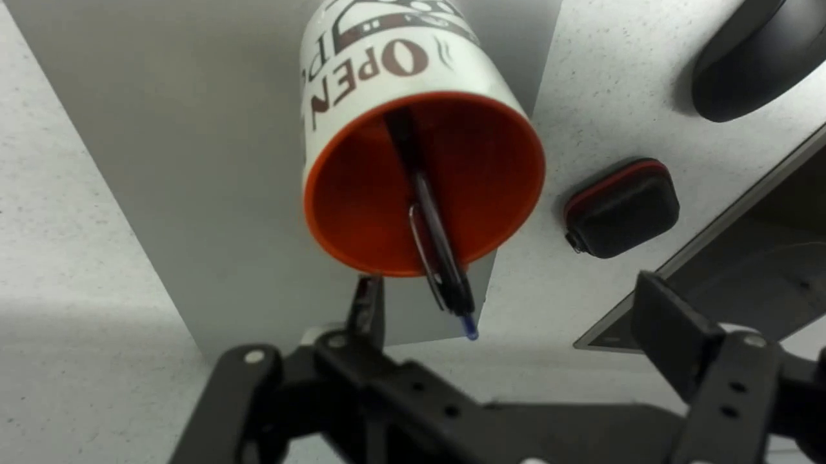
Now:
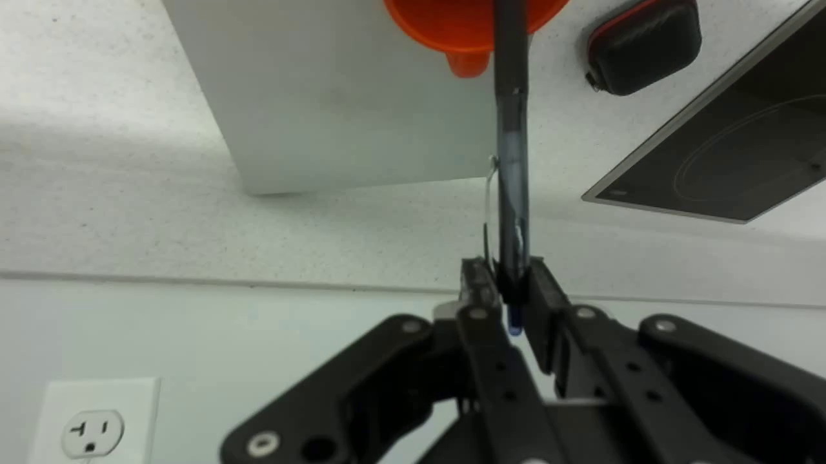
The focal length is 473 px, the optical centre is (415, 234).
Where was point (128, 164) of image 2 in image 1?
[75, 340]
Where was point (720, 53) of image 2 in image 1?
[700, 209]
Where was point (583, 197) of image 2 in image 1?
[575, 345]
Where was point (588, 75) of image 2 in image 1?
[568, 236]
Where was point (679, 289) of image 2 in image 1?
hidden
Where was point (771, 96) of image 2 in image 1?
[755, 246]
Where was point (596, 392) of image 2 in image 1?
on the gripper
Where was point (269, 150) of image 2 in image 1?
[231, 323]
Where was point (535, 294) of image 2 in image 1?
on the gripper
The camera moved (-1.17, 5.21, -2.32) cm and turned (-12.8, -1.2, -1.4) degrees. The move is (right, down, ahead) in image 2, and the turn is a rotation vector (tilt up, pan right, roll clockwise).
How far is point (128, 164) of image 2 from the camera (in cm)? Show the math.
In image 1: (75, 340)
Lens distortion: small
With the camera's turn undone = (75, 340) rotated by (12.8, 1.2, 1.4) degrees = (96, 224)
Shift in y = 224 - 164 = 60 px
Pixels from centre = 224 - 234 = -10 px
Depth = (focal length * move down - pixels from centre * move ahead) / shift = (473 * 5.21 - (-10) * (-2.32)) / 60 = (2464.33 - 23.2) / 60 = 2441.13 / 60 = 40.7 cm
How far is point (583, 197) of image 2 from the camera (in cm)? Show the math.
In image 1: (575, 345)
Lens distortion: small
With the camera's turn undone = (575, 345) rotated by (12.8, 1.2, 1.4) degrees = (580, 242)
Shift in y = 242 - 197 = 45 px
Pixels from centre = 242 - 234 = 8 px
Depth = (focal length * move down - pixels from centre * move ahead) / shift = (473 * 5.21 - 8 * (-2.32)) / 45 = (2464.33 - (-18.56)) / 45 = 2482.89 / 45 = 55.2 cm
